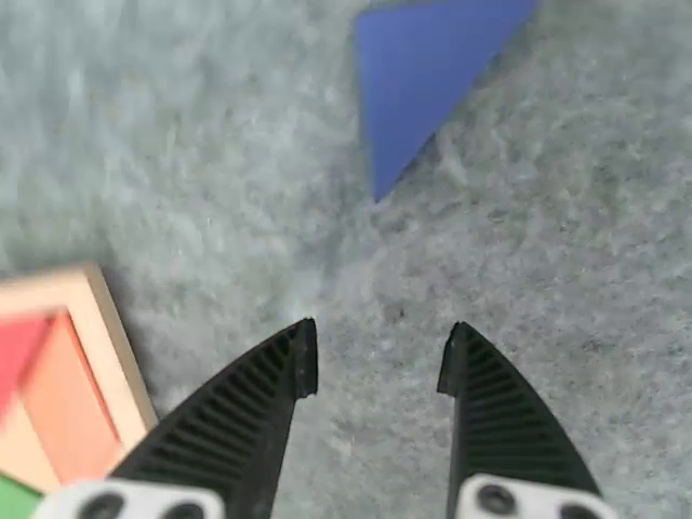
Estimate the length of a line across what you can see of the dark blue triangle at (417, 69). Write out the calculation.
True size ≈ 3.4 cm
Edge pixels: (356, 20), (458, 102)
Size in pixels = √((458 − 356)² + (102 − 20)²) = 131 px
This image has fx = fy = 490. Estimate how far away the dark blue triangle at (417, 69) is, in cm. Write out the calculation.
Depth = focal length × true size / size in pixels = 490 × 3.4 / 131 = 12.7 cm
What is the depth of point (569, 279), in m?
0.151
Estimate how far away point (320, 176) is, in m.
0.144
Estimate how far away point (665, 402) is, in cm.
16.3
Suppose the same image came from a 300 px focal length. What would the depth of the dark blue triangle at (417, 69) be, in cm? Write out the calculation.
Depth = focal length × true size / size in pixels = 300 × 3.4 / 131 = 7.8 cm
